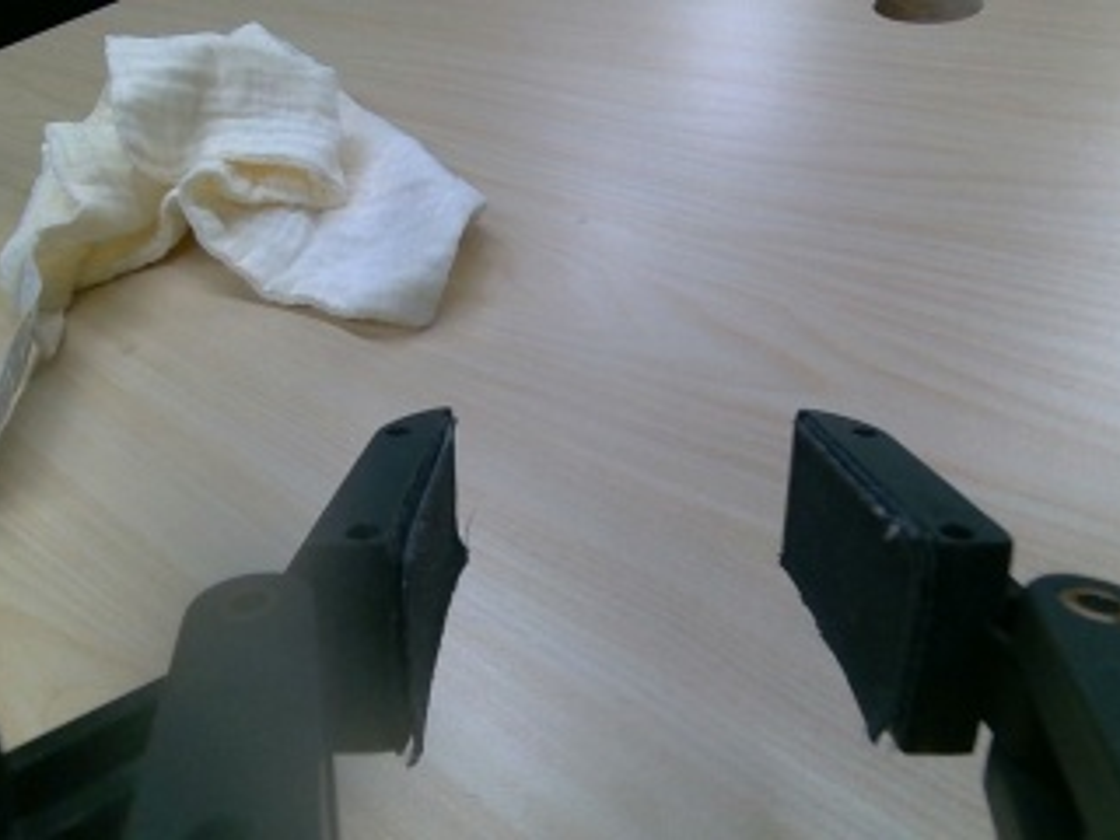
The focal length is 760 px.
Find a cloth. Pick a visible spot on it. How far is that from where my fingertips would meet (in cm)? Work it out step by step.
Where the fingertips would meet: pixel (615, 463), depth: about 11.2 cm
Cloth: pixel (229, 148), depth: about 26.6 cm
Forward = object depth - fingertip depth = 26.6 - 11.2 = 15.4 cm
Right of the fingertips: about -12.3 cm
Down from the fingertips: about -10.2 cm
Straight-line distance = sqrt(forward^2 + right^2 + down^2) = sqrt(15.4^2 + (-12.3)^2 + (-10.2)^2) = 22.2 cm
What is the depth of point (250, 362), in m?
0.24
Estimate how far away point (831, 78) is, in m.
0.33
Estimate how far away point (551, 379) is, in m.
0.21
